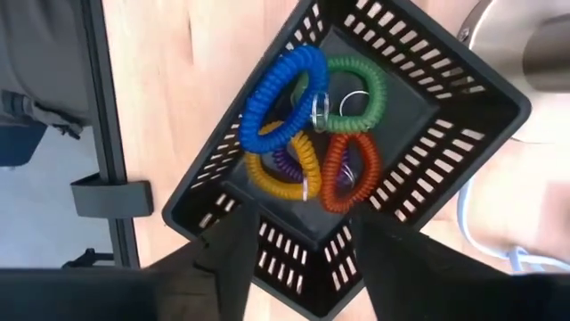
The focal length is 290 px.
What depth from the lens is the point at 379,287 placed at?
0.082 m

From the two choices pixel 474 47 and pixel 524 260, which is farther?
pixel 524 260

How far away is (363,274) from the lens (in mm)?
93

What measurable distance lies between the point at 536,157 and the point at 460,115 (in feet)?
0.240

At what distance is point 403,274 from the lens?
69mm

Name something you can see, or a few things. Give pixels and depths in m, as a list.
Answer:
- black basket [427, 152]: 0.168 m

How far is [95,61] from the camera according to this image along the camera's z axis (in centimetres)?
19.3

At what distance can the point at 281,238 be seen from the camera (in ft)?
0.648

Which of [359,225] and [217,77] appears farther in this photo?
[217,77]

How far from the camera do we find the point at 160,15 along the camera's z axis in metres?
0.182

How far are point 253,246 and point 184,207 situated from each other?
0.086 metres

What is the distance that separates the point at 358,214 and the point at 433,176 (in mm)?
79

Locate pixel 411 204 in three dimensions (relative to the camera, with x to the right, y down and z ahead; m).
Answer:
(0.069, 0.023, 0.156)

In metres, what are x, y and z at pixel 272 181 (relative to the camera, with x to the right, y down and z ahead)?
(-0.008, 0.013, 0.190)

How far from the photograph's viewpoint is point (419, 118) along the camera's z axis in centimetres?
18.1

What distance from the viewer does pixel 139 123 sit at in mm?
201

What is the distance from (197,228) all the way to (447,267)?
13.0cm

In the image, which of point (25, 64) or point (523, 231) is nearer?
point (523, 231)
